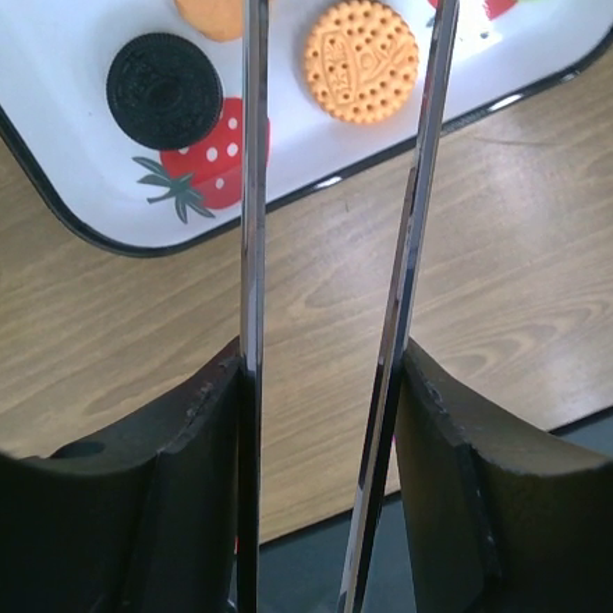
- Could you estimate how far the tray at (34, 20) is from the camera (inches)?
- I'd estimate 8.5in.
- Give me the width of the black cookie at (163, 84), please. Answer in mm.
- It measures about 46mm.
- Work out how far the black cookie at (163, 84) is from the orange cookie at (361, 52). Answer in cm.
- roughly 8.1cm
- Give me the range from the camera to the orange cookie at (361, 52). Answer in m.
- Roughly 0.220m from the viewpoint.
